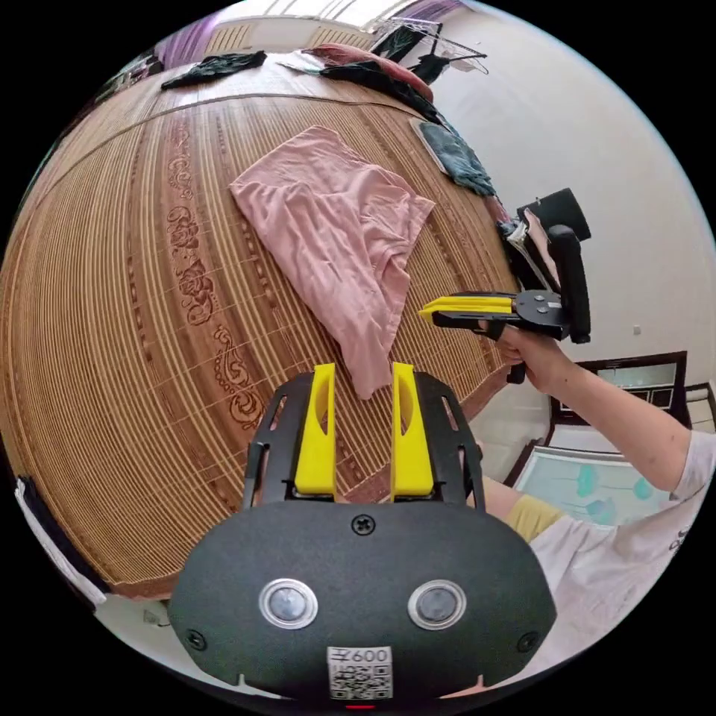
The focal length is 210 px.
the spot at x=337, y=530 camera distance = 0.045 m.
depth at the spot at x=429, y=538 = 0.042 m.
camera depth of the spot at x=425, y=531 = 0.044 m.
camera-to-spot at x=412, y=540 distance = 0.042 m.
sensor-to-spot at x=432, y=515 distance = 0.047 m.
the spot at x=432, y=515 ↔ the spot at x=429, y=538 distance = 0.007 m.
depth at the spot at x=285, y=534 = 0.043 m.
